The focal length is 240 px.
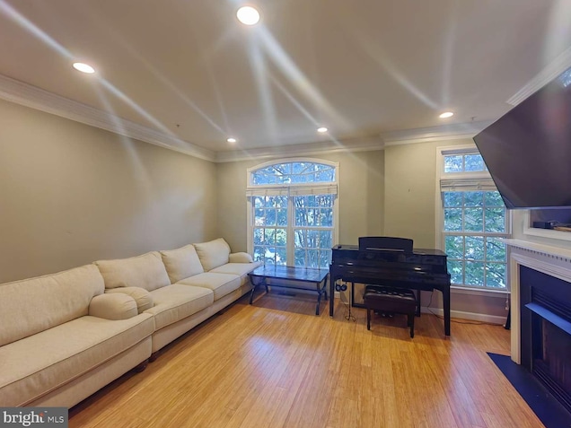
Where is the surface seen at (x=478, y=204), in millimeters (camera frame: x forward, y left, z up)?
(3212, -2592, 132)

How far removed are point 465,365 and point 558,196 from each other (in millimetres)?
1661

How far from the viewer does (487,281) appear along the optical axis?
3153 mm

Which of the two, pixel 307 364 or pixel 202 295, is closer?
pixel 307 364

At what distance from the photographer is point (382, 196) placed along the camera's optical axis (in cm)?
374

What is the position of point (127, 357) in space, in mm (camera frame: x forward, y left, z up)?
(1995, 1321, -1197)

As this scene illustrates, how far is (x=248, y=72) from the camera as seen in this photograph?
1971mm

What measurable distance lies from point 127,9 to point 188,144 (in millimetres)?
2835

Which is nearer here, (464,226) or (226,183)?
(464,226)

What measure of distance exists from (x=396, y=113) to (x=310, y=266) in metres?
2.71

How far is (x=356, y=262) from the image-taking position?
3.21 meters

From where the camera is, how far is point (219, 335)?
2.80 m

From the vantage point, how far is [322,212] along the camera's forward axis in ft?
13.7

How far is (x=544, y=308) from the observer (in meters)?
2.00

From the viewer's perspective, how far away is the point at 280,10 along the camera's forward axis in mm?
1342

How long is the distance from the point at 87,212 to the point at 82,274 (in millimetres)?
763

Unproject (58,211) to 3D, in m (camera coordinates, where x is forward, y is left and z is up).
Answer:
(2.46, 2.33, 0.03)

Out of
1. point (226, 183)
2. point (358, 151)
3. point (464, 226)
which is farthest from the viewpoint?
point (226, 183)

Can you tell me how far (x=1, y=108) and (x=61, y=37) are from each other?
3.78 ft

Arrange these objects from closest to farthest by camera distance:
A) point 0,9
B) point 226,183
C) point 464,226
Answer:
point 0,9 < point 464,226 < point 226,183

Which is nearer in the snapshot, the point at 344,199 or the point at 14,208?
the point at 14,208

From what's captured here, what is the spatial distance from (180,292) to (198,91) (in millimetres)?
2224

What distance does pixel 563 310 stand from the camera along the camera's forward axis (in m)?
1.82
